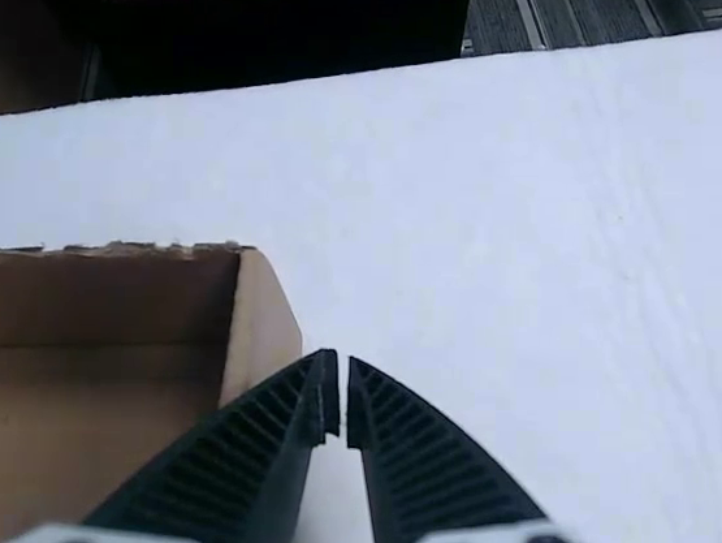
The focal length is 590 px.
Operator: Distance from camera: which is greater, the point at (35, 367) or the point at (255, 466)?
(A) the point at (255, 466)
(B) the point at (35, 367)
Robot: B
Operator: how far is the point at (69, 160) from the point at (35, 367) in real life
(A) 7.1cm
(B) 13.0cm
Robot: B
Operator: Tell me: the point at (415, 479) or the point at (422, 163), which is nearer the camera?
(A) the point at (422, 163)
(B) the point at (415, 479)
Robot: B
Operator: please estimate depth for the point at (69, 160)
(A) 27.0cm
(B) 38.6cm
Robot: A
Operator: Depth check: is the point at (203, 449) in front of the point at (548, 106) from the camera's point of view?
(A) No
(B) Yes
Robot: B
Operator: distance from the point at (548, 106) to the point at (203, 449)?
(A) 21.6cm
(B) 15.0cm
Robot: A
